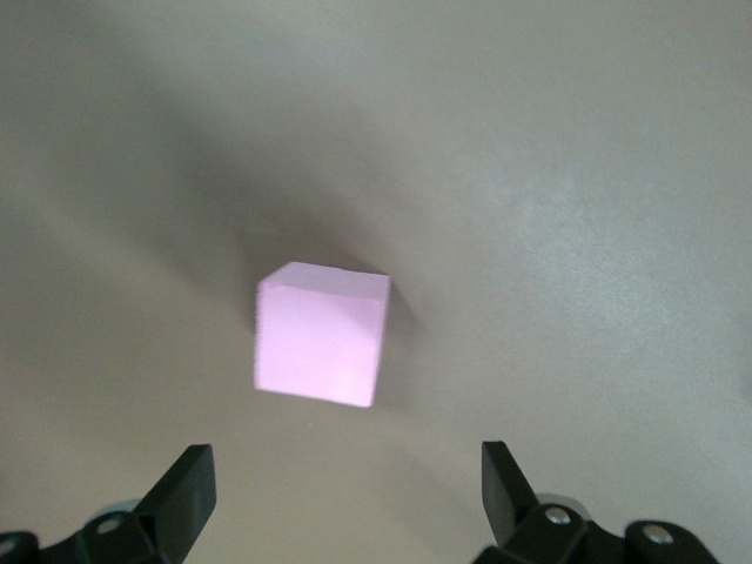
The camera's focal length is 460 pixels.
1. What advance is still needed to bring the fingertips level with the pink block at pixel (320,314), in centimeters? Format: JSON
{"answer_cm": 7.4}
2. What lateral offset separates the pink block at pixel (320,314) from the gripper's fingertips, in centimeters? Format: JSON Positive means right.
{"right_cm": -1.8}
